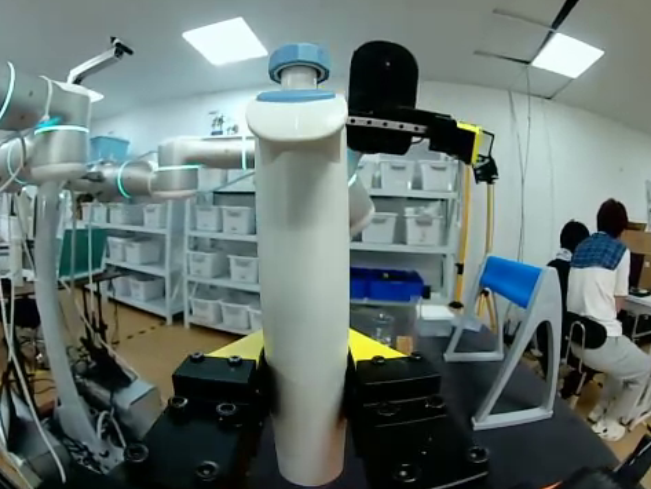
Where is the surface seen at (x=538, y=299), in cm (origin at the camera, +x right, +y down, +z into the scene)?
(31.4, 8.5, 33.7)

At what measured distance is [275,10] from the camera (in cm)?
162.3

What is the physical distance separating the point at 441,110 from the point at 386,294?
187.9 centimetres

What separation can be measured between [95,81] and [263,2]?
7.948ft

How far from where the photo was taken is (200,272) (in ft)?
8.14

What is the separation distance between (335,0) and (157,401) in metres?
2.63

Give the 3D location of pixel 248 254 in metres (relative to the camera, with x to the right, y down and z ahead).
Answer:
(-0.769, 0.100, 2.843)

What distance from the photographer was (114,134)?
3322 millimetres

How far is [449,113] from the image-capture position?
8.258ft

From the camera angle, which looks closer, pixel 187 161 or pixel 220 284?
pixel 187 161

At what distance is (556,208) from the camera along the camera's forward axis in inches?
92.22

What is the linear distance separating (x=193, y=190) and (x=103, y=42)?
97.16 inches

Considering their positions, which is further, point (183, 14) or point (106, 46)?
point (106, 46)

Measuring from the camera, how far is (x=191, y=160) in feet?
2.44

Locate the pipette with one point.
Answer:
(299,291)

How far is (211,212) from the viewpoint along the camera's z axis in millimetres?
2499

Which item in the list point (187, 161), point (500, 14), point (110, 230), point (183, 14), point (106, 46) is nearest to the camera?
point (187, 161)

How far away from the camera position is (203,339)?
2.34m
